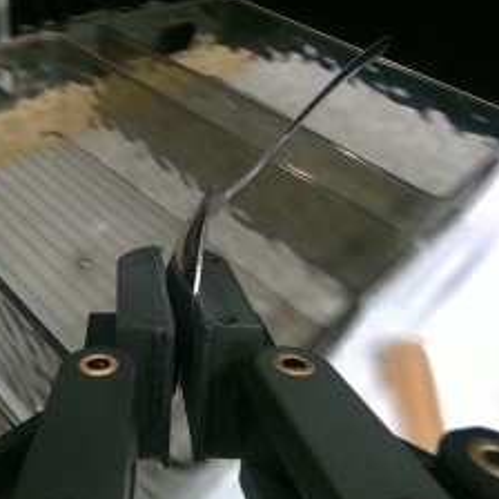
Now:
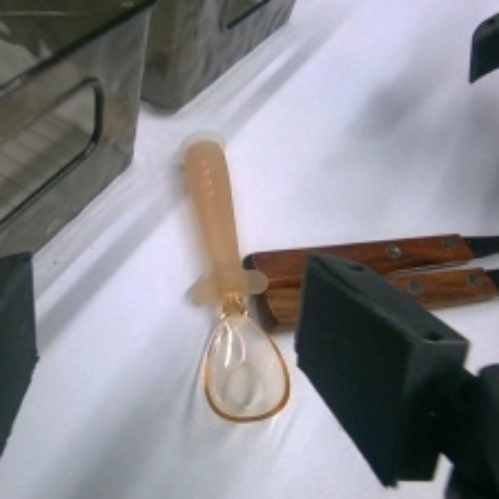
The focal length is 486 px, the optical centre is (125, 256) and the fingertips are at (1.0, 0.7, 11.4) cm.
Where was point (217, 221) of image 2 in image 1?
[423, 412]
